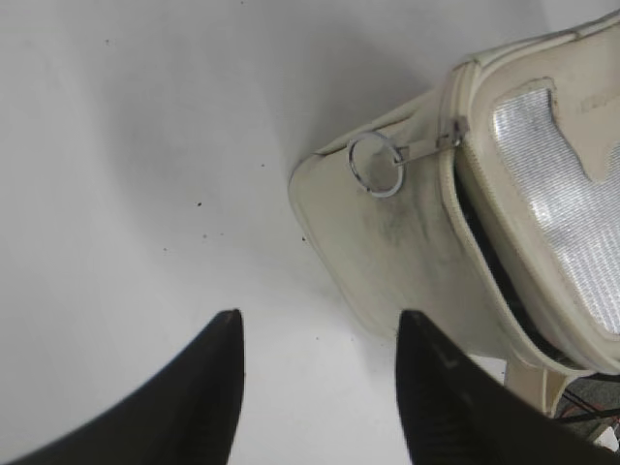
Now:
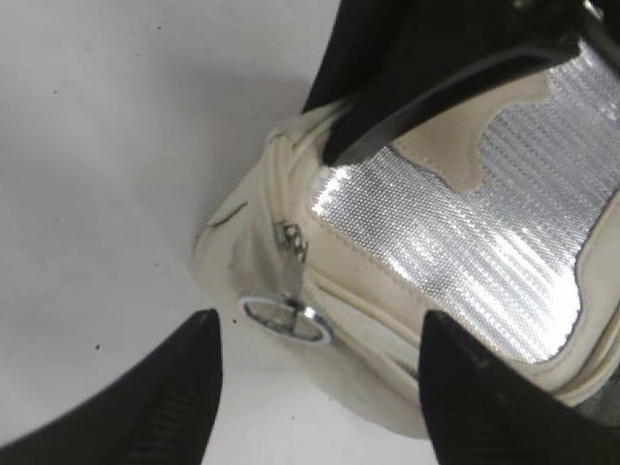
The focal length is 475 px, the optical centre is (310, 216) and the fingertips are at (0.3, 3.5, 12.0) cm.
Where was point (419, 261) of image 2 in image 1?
[552, 212]
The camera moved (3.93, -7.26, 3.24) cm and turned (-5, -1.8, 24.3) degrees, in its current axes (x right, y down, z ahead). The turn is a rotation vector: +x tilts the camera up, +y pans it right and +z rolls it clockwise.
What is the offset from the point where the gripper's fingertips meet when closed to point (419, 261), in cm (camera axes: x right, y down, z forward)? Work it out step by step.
Match in image 1: (552, 212)
Lens distortion: small
Without the rotation = (552, 212) rotated by (5, 1.8, -24.3) degrees = (541, 66)
Shift in y = 66 - 261 = -195 px
Pixels from centre = 66 - 216 = -150 px
Depth = (focal length · move down - pixels from centre · move ahead) / shift = (475 · (-7.26) - (-150) · 3.24) / (-195) = (-3448.5 - (-486)) / (-195) = -2962.5 / (-195) = 15.2 cm
Right of the camera = (x - centre x) · depth / focal length = (419 - 310) · 15.2 / 475 = 3.5 cm
Down from the camera = (y - centre y) · depth / focal length = (261 - 216) · 15.2 / 475 = 1.4 cm
Offset = (right, down, depth) - fingertips = (3.5, 1.4, 15.2) - (0.3, 3.5, 12.0) = (3.2, -2.1, 3.2) cm
Between the fingers? no
